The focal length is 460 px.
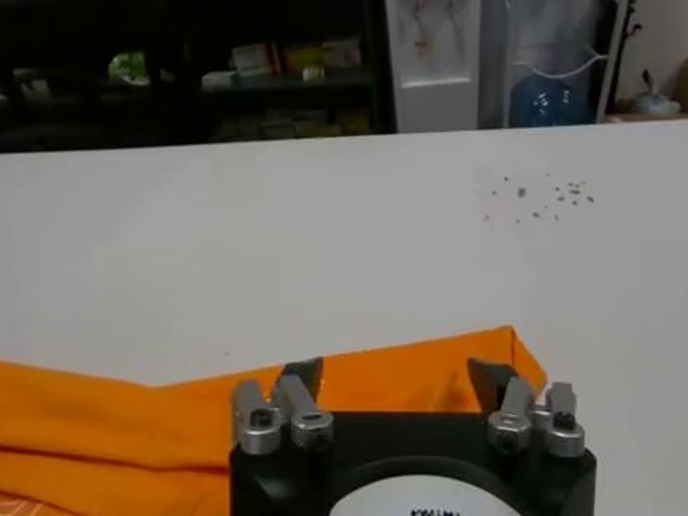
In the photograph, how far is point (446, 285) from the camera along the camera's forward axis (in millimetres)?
406

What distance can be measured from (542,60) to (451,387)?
6.126ft

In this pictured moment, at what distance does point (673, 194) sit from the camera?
44.5cm

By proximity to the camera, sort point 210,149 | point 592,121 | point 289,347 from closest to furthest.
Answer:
1. point 289,347
2. point 210,149
3. point 592,121

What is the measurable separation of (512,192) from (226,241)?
31.8 centimetres

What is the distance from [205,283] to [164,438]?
0.545 ft

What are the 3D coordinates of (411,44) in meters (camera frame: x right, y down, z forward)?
(0.228, -0.719, 1.530)

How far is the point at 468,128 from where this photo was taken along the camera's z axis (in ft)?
5.485

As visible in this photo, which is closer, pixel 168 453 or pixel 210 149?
pixel 168 453

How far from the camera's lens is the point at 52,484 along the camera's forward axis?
1.063 ft

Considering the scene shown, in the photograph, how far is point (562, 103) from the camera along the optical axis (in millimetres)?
1580

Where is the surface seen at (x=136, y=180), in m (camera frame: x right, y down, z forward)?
(-0.286, -0.108, 0.655)

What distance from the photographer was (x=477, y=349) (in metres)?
0.344

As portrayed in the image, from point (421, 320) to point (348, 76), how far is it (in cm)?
154.9

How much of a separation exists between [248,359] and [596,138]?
48.4 centimetres

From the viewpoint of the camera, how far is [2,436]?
1.151 ft

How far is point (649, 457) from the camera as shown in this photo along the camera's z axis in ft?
0.878

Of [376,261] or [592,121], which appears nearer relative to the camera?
[376,261]

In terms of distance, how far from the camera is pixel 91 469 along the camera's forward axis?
1.078 feet

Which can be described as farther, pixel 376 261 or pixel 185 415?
pixel 376 261

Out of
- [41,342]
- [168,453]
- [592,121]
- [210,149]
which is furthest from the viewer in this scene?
[592,121]

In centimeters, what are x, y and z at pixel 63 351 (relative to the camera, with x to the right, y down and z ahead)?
(-25.0, 8.4, 42.6)

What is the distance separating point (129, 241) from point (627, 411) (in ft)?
1.692
